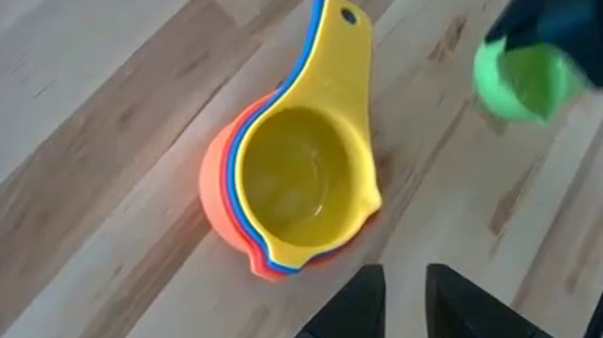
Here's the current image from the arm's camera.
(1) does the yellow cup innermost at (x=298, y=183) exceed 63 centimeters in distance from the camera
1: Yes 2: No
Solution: 2
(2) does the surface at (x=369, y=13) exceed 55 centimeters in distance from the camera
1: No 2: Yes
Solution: 1
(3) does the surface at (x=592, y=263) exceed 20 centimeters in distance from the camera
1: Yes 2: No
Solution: 1
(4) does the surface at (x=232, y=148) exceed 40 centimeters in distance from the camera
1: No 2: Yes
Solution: 1
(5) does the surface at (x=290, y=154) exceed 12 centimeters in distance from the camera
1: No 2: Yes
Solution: 2
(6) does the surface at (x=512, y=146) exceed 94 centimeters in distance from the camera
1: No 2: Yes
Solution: 1
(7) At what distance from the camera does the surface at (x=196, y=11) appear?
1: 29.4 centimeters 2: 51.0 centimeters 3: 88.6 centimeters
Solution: 1
